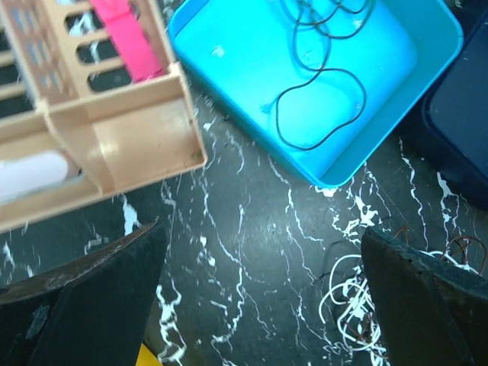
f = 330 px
<question>Lateral offset direction of the light blue tray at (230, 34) relative to the TCP: left or right?</question>
<answer>left</answer>
<question>Determine the axial distance between the fingertips and the light blue tray. Report lengths in inches. Just the number.</question>
<answer>8.1</answer>
